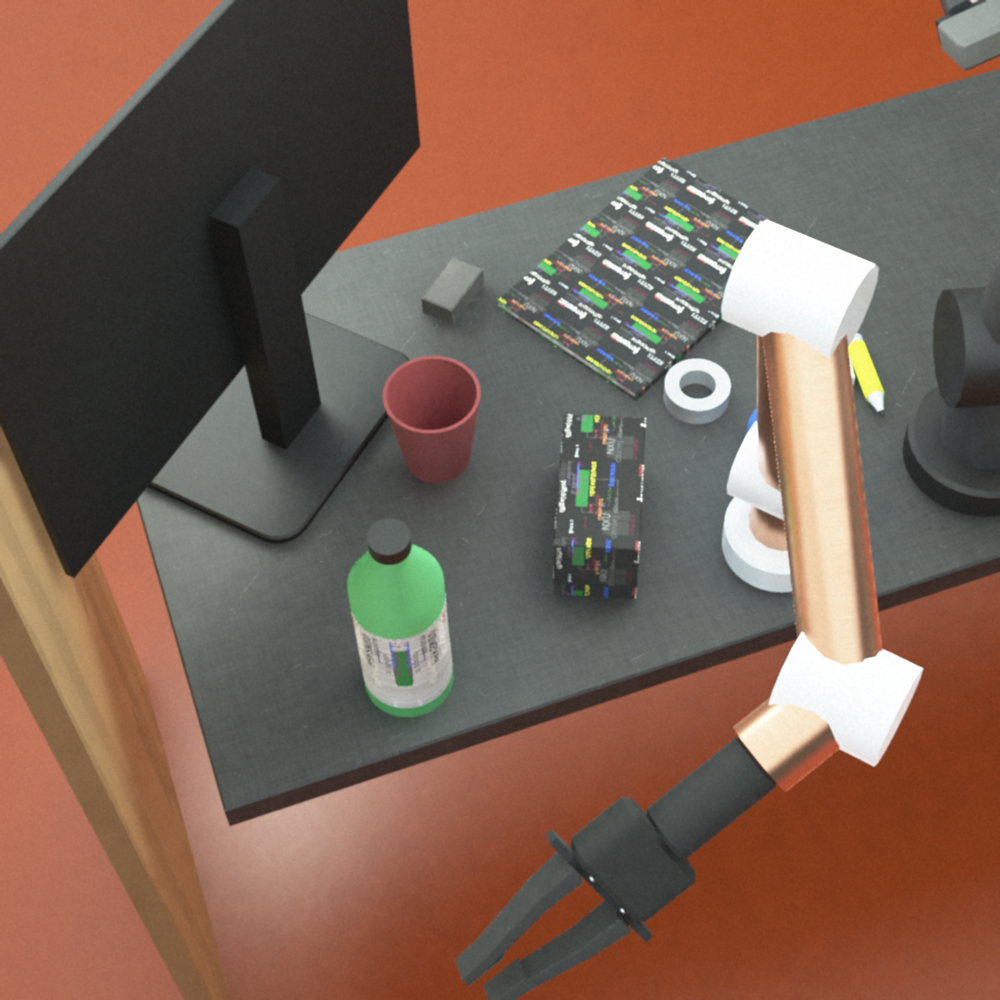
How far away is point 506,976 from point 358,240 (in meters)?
1.50

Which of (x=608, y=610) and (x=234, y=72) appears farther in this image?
(x=608, y=610)

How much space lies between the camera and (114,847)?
4.143 ft

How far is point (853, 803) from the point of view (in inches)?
77.11

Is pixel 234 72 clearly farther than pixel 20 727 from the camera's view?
No

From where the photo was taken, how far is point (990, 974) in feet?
6.05

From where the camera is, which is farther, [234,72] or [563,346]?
[563,346]

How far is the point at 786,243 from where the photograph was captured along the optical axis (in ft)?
3.52

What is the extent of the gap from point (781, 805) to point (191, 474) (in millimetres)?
844

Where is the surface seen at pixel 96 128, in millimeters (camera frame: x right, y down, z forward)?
(-604, -556, 2609)

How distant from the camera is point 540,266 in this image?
158.3cm

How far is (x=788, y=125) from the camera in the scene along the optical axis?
257.2cm

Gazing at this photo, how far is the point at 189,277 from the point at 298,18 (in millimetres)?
203

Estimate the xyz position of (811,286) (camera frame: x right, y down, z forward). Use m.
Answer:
(0.189, -0.129, 1.058)

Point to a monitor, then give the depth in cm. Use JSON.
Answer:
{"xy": [208, 278], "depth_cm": 129.5}

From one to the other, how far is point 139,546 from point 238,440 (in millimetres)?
745

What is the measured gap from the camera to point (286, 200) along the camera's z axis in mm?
1356

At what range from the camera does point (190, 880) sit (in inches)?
69.96

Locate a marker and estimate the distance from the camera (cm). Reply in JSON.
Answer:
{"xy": [866, 373], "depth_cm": 149.6}
